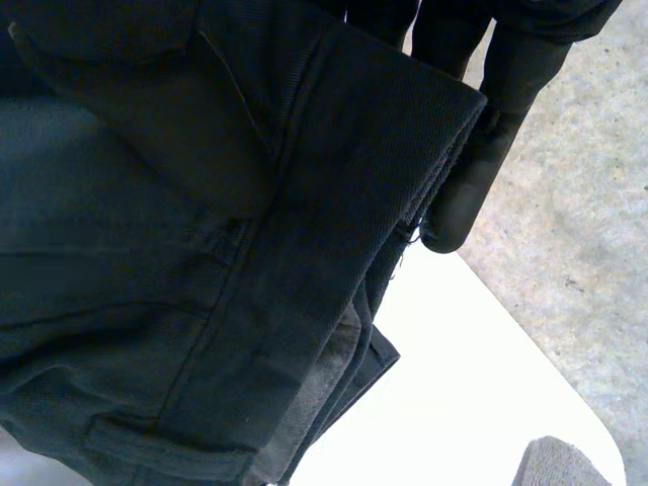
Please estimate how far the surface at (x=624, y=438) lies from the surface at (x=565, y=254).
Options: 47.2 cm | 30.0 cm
30.0 cm

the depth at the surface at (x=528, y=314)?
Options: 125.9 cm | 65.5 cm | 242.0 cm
65.5 cm

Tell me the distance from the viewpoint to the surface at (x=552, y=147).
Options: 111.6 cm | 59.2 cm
59.2 cm

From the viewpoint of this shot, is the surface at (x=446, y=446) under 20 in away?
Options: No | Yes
Yes

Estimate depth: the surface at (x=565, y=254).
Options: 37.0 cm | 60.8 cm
60.8 cm

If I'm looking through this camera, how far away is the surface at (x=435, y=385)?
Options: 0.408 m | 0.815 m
0.408 m

